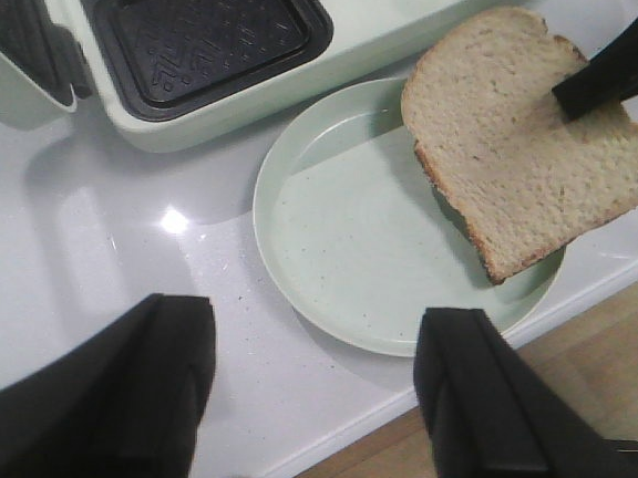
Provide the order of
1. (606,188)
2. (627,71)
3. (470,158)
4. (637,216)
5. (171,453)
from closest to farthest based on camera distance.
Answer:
(171,453), (627,71), (606,188), (470,158), (637,216)

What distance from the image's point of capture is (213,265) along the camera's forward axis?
1.115 feet

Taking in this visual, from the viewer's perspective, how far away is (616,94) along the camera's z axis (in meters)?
0.261

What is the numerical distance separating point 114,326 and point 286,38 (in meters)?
0.275

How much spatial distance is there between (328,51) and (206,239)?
0.140 meters

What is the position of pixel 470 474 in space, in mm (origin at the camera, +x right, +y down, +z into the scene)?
(21, 33, 78)

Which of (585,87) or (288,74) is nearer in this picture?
(585,87)

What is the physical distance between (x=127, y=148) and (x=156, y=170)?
30mm

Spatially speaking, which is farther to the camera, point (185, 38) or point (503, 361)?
point (185, 38)

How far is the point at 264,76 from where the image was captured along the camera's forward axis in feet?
1.050

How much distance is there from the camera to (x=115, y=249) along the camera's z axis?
1.151 ft

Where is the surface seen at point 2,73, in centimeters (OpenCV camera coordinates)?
(-13.8, -7.2, 23.7)

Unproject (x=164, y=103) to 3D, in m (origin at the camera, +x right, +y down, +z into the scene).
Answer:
(-0.091, -0.080, 0.318)

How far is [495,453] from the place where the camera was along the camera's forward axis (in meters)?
0.075

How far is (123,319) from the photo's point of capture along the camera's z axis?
0.101m

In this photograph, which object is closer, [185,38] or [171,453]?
[171,453]

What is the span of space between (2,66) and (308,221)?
0.179 metres

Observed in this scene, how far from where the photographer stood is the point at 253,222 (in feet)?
1.144

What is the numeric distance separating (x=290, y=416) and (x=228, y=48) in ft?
0.728

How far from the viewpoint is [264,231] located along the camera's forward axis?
0.325m

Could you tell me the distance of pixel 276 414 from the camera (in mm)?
304

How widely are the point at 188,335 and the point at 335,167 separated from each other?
0.263m

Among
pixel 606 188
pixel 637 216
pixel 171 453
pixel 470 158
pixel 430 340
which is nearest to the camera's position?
pixel 171 453
